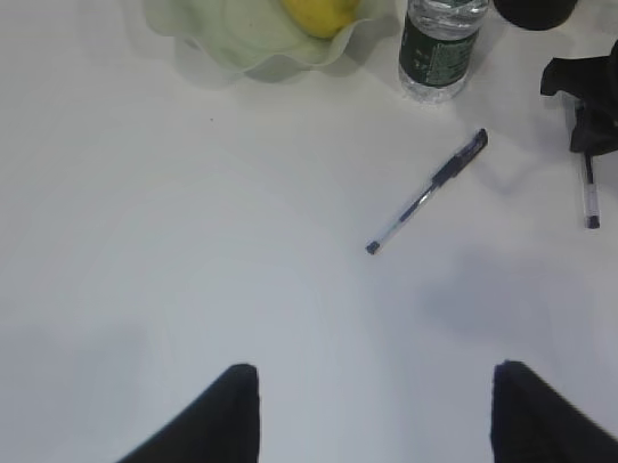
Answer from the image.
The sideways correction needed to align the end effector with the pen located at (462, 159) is 0.077 m right.
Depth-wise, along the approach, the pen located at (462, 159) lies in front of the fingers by 0.369 m.
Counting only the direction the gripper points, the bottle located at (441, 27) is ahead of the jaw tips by 0.346 m.
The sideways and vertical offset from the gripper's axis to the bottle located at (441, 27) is 0.052 m right and 0.080 m up.
